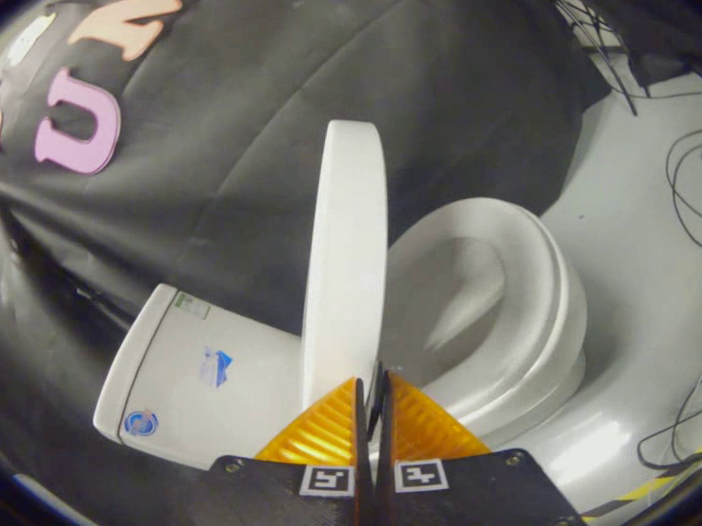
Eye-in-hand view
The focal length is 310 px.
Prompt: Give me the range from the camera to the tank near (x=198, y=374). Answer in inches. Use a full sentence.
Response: In this image, the depth of the tank near (x=198, y=374) is roughly 15.8 in.

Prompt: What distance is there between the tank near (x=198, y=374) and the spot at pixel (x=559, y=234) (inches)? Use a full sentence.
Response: Going straight from the tank near (x=198, y=374) to the spot at pixel (x=559, y=234) covers 33.0 in.

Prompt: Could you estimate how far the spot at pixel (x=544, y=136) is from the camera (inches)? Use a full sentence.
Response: From where the picture was taken, the spot at pixel (x=544, y=136) is about 23.8 in away.

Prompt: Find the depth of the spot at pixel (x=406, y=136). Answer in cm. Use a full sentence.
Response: The spot at pixel (x=406, y=136) sits 60.3 cm from the camera.

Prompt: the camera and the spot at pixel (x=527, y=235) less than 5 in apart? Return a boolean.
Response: False

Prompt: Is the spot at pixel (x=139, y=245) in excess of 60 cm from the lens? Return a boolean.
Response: True

